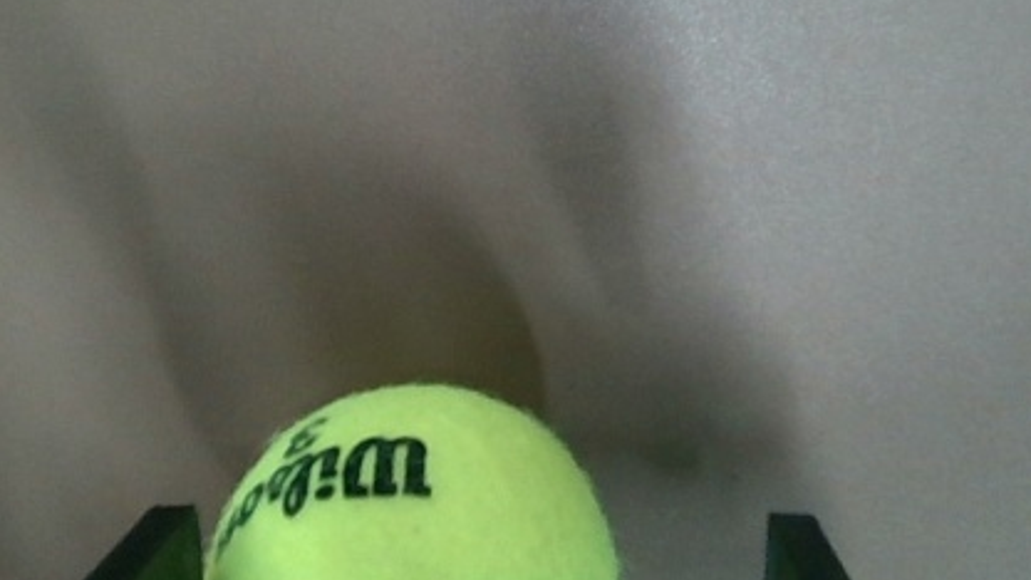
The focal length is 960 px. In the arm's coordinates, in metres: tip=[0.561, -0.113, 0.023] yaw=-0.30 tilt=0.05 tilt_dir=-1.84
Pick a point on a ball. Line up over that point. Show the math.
Ball: pixel (412, 576)
Going straight down, the gripper lands at: (492, 536)
Offset right in the image ≈ -0.010 m
Offset up in the image ≈ 0.011 m (measured in the arm's xy plane; from this camera angle, the point appears below the landing spot)
Image right, in the arm's axes = (cos(yaw), sin(yaw)) = (cos(-0.30), sin(-0.30)) = (0.955, -0.296)
Image up, in the arm's axes = (-sin(yaw), cos(yaw)) = (0.296, 0.955)
Move = offset right · image right + offset up · image up = -0.010 · (0.955, -0.296) + 0.011 · (0.296, 0.955) = (-0.006, 0.013) m
Goal = tip + move = (0.561, -0.113) + (-0.006, 0.013) = (0.555, -0.100) m
Length of the move = √((-0.006)² + 0.013²) = 0.014 m
Lined up already (within 0.02 m)? 0.014 < 0.02, so yes
